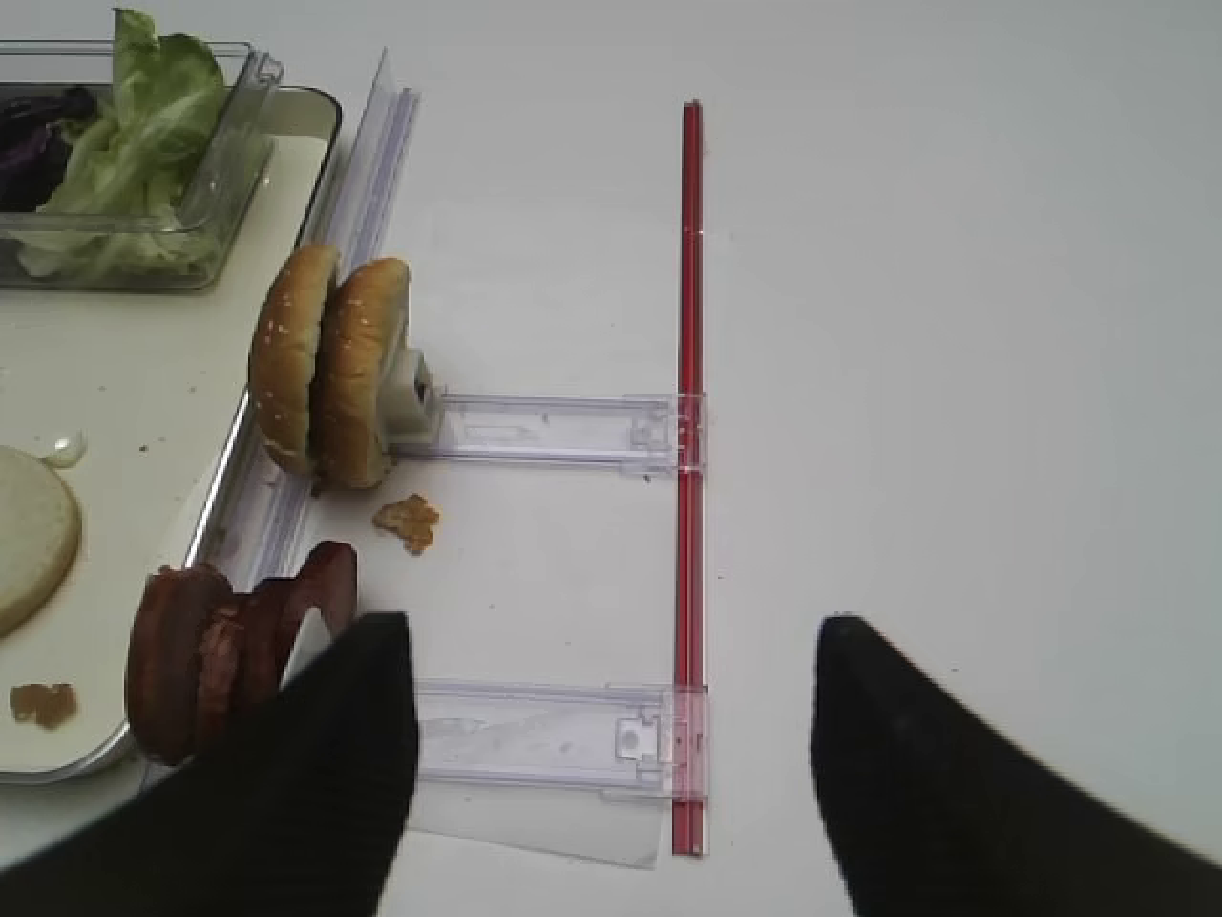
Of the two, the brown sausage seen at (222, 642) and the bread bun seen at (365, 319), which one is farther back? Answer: The bread bun.
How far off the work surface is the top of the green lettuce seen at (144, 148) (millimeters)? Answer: 63 millimetres.
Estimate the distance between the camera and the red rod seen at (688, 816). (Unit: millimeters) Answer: 313 millimetres.
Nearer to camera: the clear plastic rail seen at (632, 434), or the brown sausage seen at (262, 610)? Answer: The brown sausage.
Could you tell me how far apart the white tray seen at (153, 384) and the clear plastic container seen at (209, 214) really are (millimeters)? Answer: 83 millimetres.
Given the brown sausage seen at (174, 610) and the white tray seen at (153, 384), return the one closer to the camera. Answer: The brown sausage.
